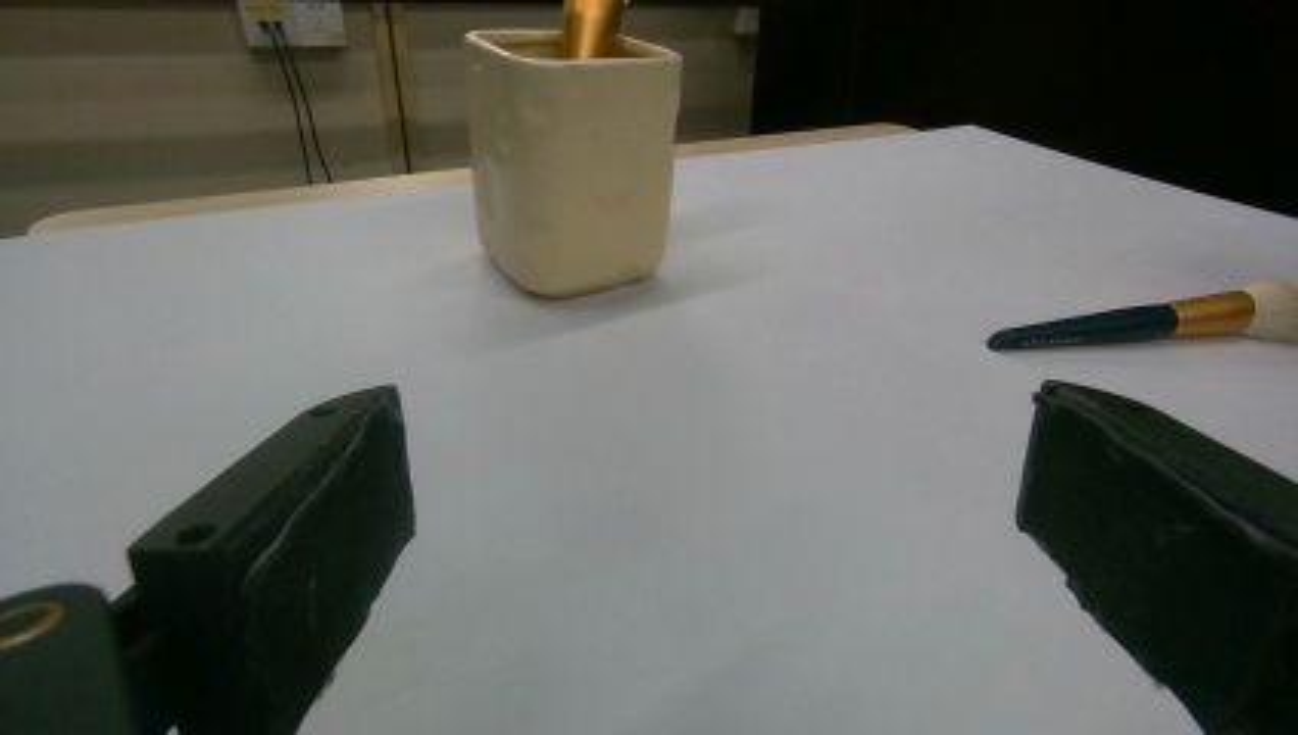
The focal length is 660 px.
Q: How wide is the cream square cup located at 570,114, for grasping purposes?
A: Around 9.5 centimeters, I'd say.
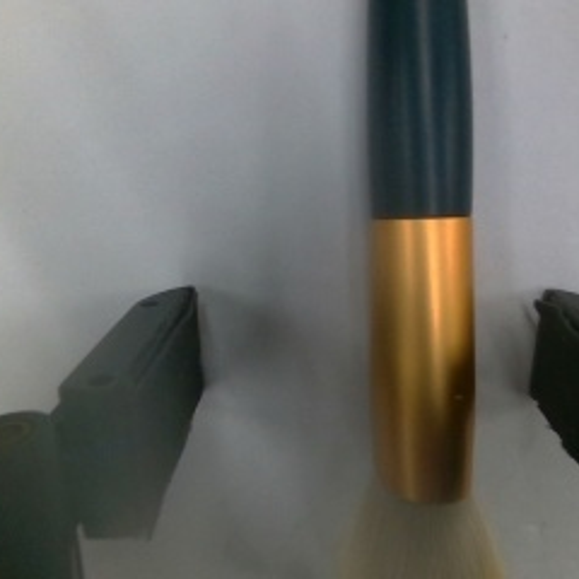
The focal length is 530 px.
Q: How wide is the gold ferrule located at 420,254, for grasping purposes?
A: Around 1.5 centimeters, I'd say.
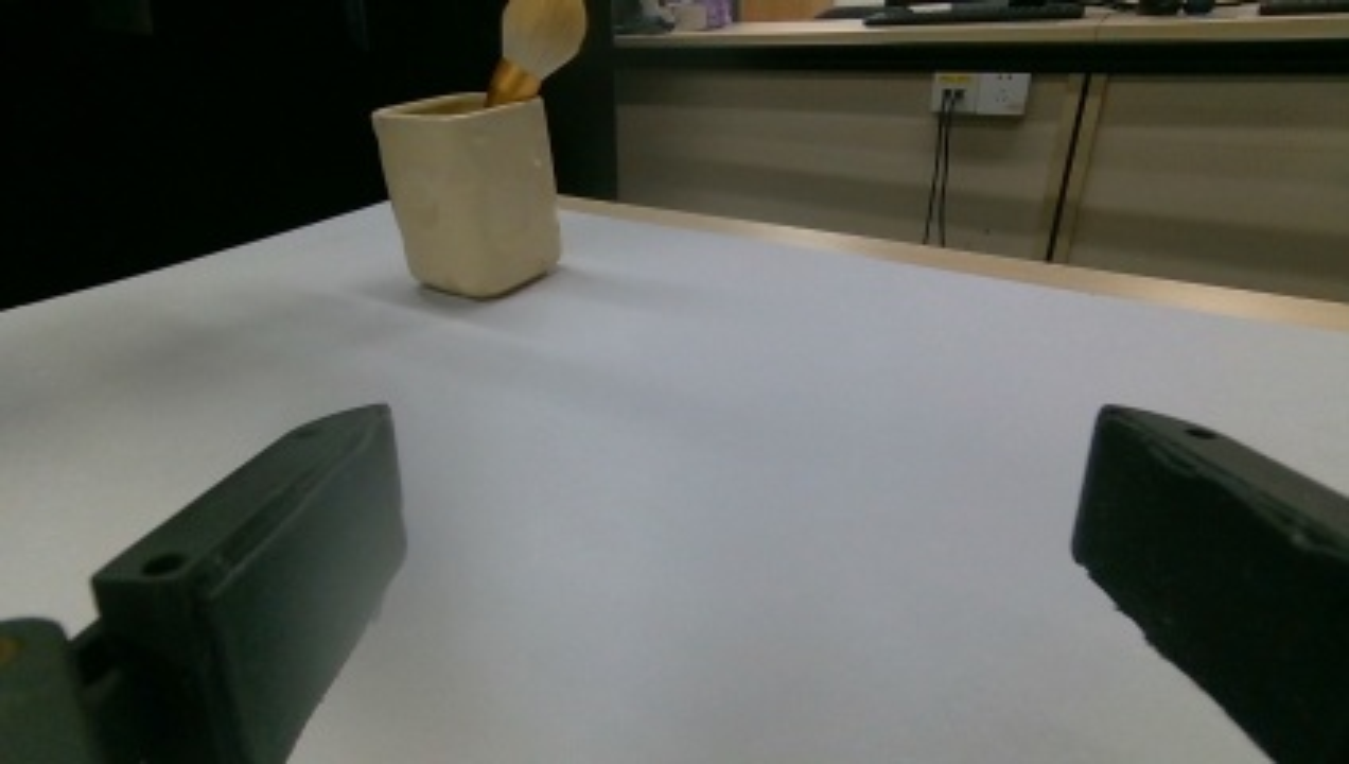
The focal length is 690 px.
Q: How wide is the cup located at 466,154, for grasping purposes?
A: Around 9.5 centimeters, I'd say.
